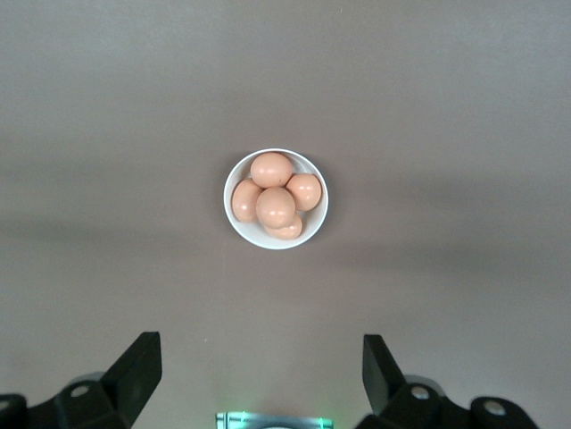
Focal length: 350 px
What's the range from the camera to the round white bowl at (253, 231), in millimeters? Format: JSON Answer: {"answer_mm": 413}
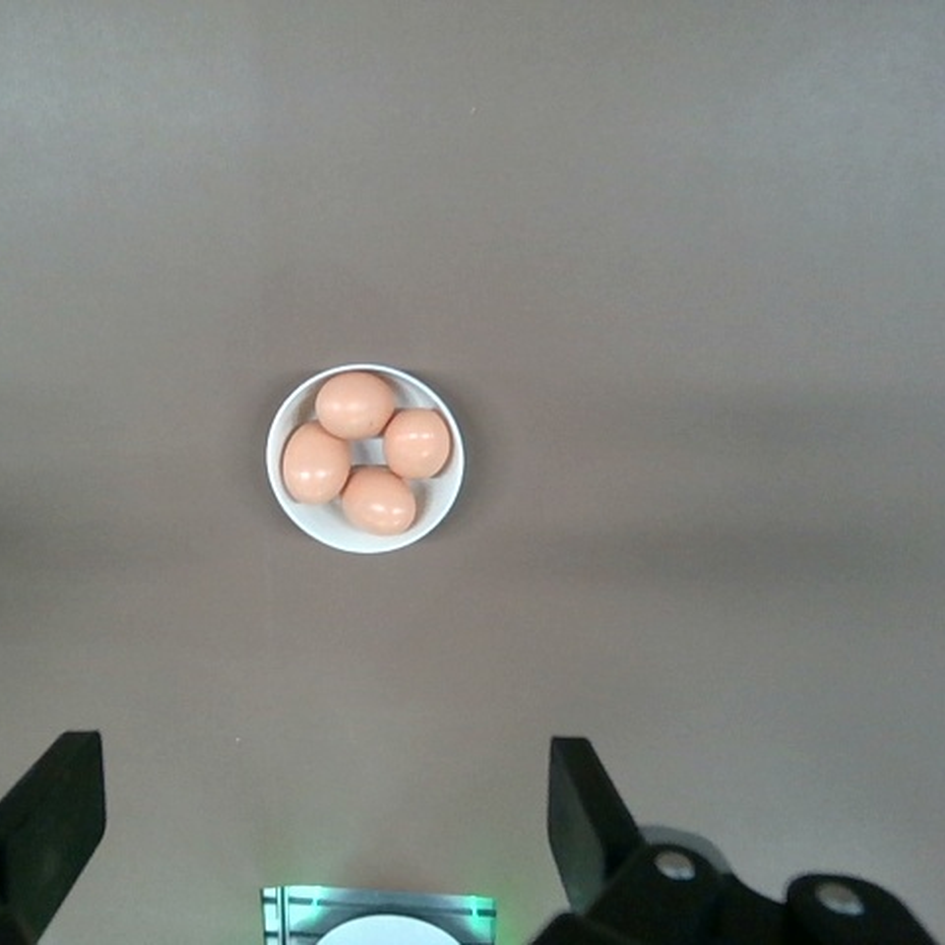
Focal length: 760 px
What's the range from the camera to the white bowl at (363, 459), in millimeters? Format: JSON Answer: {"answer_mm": 491}
